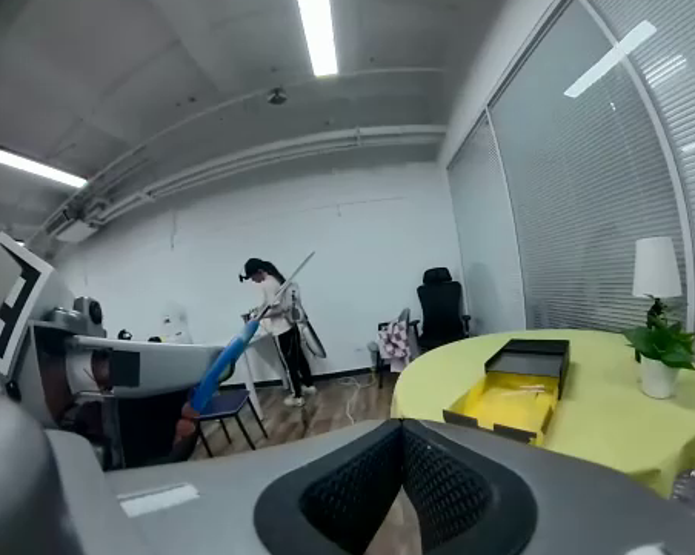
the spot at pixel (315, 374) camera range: 9.2 ft.
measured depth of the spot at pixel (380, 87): 7.4 ft.
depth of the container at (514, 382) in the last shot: 1.5 ft.
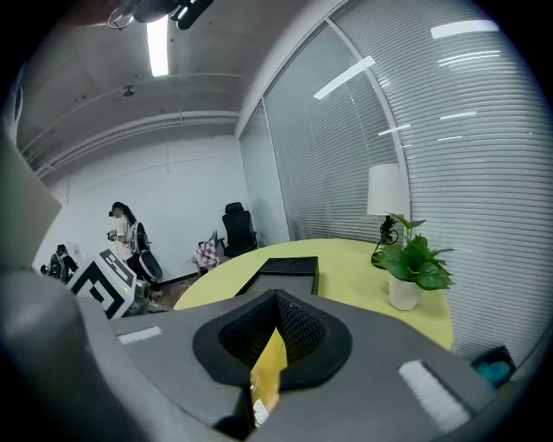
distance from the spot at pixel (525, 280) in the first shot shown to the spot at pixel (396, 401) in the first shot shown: 4.3 ft.
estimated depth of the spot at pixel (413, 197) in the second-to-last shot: 9.1 ft.
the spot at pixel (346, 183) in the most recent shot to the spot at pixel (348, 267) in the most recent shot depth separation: 0.9 ft.
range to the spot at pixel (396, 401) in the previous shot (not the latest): 2.0 ft.
